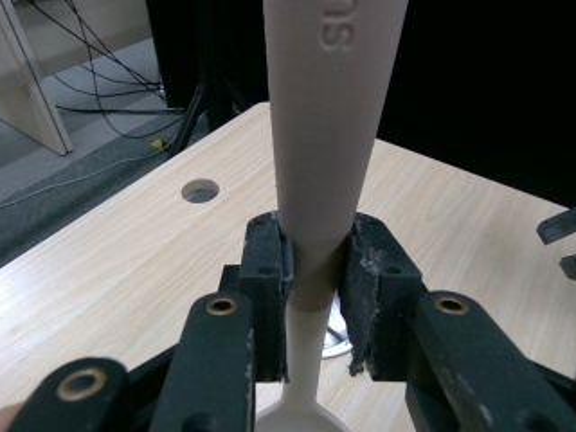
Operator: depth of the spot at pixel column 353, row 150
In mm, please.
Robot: It's about 73 mm away.
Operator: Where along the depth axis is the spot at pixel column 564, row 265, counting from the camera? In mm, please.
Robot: That's 339 mm.
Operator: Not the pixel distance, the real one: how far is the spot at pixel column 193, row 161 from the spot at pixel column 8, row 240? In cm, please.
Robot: Approximately 114.0 cm.
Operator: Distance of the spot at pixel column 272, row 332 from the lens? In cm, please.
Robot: Roughly 7.9 cm.
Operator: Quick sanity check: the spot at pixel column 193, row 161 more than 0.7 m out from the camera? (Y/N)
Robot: N
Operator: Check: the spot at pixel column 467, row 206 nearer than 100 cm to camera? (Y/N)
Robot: Y
